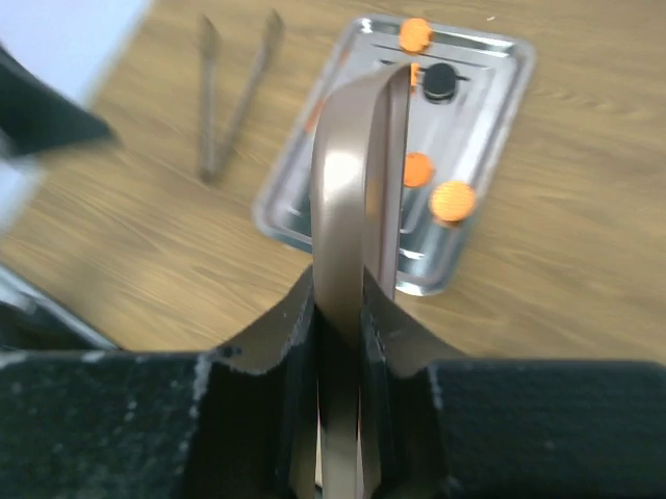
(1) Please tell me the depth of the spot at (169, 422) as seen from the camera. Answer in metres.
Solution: I'd say 0.033 m.
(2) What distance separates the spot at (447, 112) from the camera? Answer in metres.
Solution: Depth: 0.550 m.
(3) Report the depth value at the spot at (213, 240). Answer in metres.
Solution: I'd estimate 0.557 m.
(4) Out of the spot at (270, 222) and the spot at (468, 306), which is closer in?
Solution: The spot at (468, 306) is closest.
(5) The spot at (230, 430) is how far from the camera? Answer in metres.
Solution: I'd estimate 0.049 m.
